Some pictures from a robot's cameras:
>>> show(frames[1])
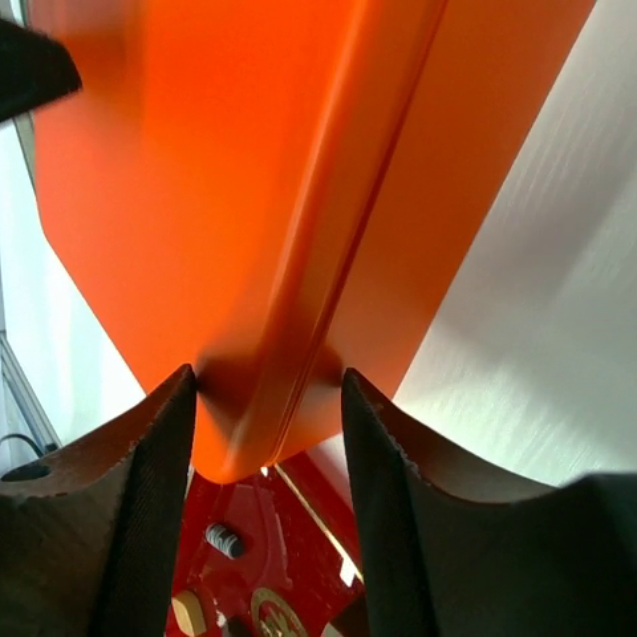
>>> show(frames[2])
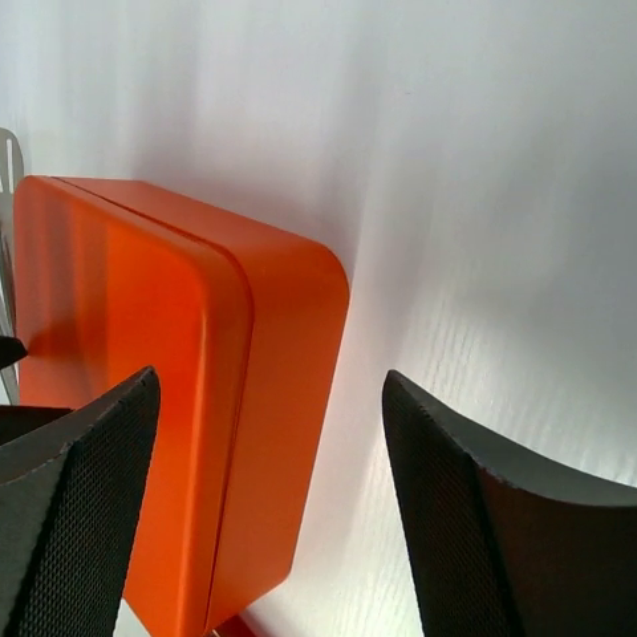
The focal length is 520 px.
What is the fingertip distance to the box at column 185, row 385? 4.0 cm
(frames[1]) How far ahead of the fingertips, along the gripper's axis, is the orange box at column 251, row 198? 1.2 cm
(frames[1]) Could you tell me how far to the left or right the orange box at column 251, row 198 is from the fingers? 0.3 cm left
